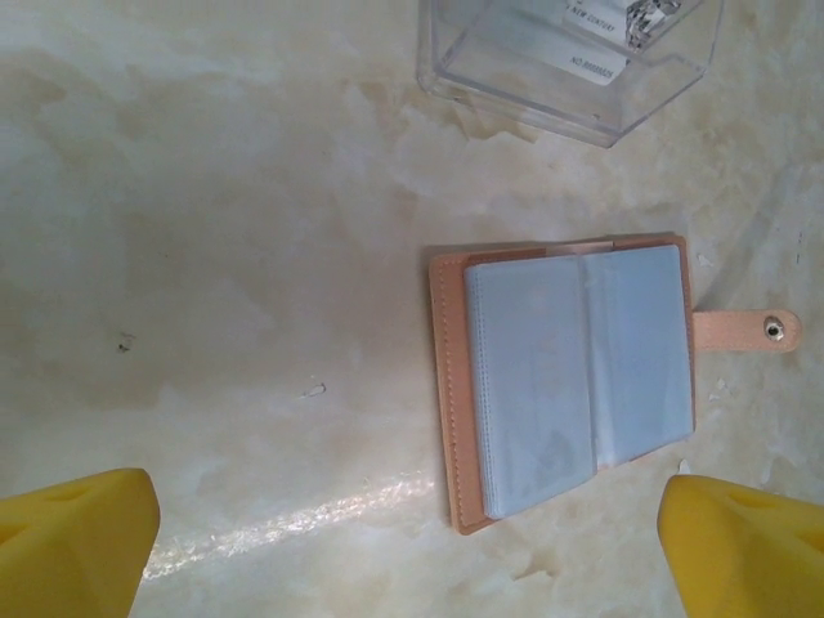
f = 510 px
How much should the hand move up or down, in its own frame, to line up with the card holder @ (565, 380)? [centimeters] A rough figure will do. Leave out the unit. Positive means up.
-4
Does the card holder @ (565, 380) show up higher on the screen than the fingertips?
yes
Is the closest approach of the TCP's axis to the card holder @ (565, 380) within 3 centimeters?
no
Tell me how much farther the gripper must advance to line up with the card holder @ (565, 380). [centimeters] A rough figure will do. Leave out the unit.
10
